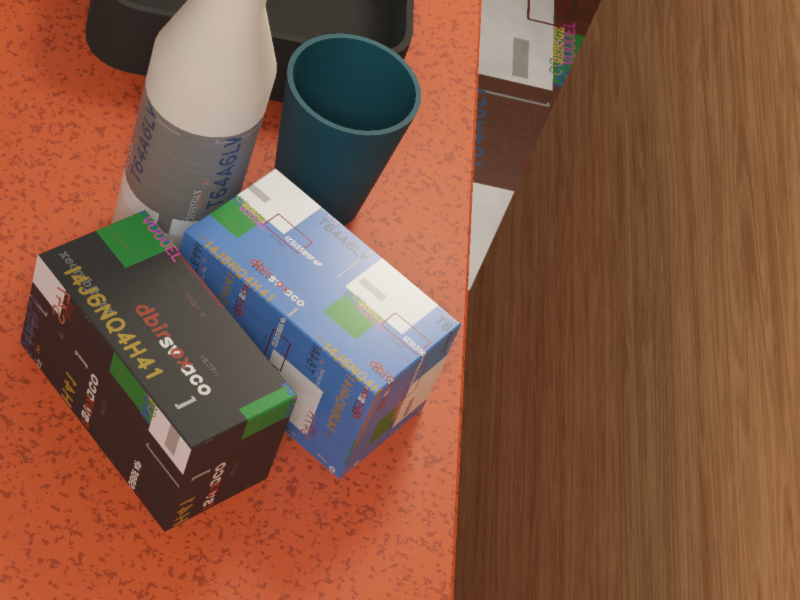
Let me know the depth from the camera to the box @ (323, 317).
1.017 m.
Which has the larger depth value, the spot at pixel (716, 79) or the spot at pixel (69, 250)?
The spot at pixel (716, 79).
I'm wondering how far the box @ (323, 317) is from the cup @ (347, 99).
0.175 m.
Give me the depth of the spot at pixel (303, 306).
1.018 m.
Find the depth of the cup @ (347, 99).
1.148 m.
